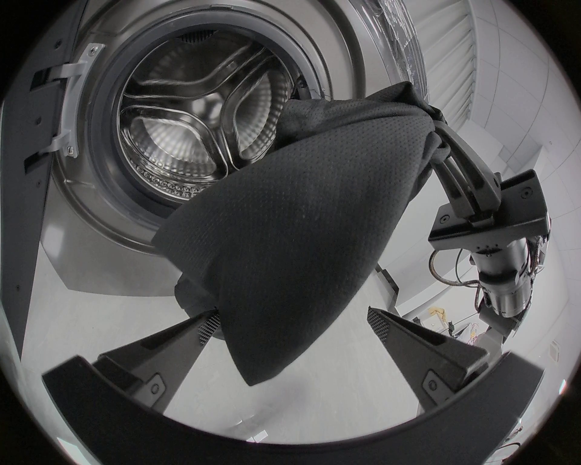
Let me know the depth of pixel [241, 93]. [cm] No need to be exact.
Somewhere near 32 centimeters.

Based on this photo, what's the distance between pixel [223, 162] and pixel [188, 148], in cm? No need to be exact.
About 12 centimeters.

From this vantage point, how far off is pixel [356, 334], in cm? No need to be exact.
85 centimeters or so.

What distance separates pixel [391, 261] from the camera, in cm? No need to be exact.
Around 211 centimeters.

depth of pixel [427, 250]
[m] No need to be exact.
Around 1.80 meters.

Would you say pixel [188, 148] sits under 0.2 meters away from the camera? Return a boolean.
False

